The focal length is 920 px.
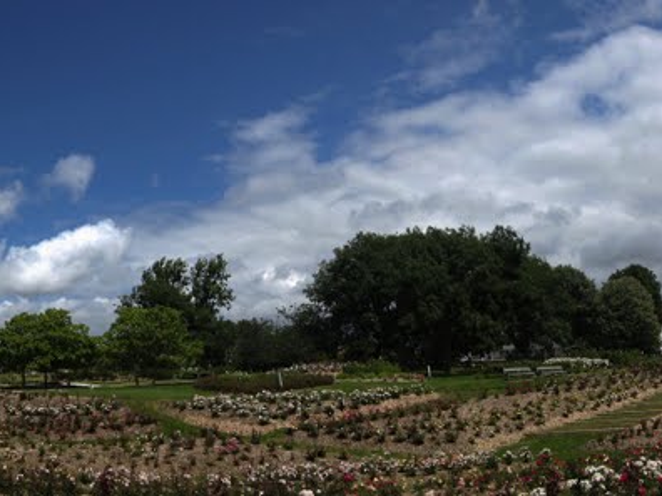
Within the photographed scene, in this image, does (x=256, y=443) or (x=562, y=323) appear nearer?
(x=256, y=443)

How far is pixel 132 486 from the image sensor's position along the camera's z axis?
1545cm

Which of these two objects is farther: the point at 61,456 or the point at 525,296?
the point at 525,296

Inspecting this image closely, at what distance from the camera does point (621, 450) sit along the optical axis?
60.6 feet

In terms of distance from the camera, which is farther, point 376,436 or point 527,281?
point 527,281

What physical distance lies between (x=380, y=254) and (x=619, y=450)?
43.6 m

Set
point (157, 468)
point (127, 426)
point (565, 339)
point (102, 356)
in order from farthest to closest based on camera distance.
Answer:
point (565, 339), point (102, 356), point (127, 426), point (157, 468)

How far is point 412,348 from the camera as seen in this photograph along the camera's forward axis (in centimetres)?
5954

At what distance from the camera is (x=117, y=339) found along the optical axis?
52968 millimetres

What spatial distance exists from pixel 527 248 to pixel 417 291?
12.7 meters

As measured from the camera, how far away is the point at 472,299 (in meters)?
56.7

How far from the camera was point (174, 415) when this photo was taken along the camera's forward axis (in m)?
27.9

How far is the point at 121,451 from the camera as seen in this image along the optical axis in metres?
21.6

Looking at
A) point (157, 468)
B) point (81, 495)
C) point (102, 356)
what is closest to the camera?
point (81, 495)

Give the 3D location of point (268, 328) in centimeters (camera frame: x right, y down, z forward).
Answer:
(-399, 529, 6105)

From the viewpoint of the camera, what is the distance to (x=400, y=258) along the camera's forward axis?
197 feet

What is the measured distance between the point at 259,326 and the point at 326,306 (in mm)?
6579

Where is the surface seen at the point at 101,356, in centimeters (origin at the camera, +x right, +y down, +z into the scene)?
(-1324, 635, 5516)

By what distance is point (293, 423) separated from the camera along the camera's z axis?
25.8 meters

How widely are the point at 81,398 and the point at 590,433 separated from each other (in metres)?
17.3

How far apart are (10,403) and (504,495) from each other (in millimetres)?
21988

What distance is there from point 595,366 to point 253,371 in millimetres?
21482

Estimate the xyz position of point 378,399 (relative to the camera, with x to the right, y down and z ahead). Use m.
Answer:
(1.53, 4.76, 28.63)
